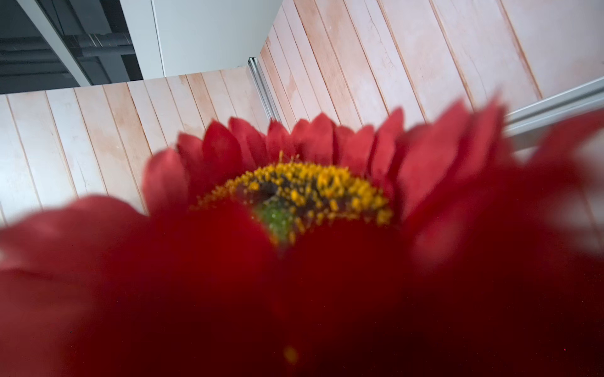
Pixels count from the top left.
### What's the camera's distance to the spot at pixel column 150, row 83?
About 0.729 m

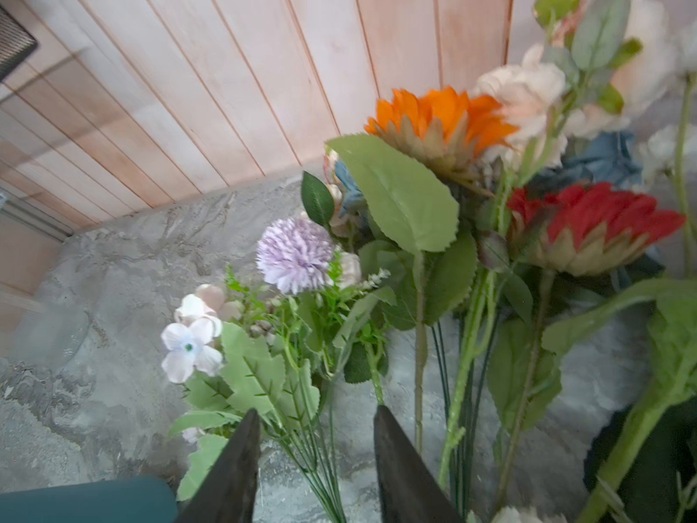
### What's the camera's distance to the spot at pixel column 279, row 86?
About 0.363 m

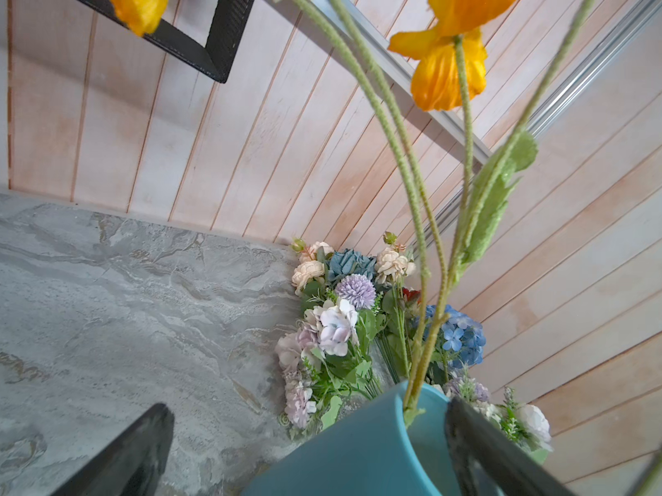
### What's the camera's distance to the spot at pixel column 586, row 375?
About 0.635 m

